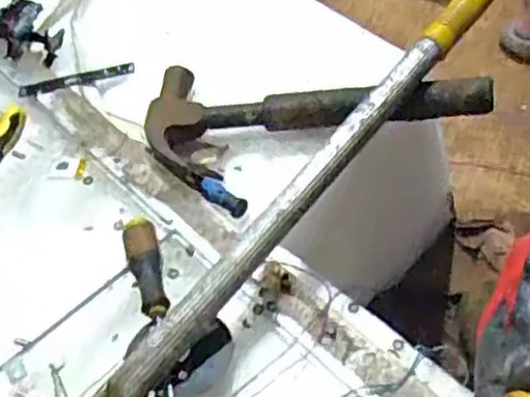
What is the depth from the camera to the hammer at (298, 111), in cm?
65.3
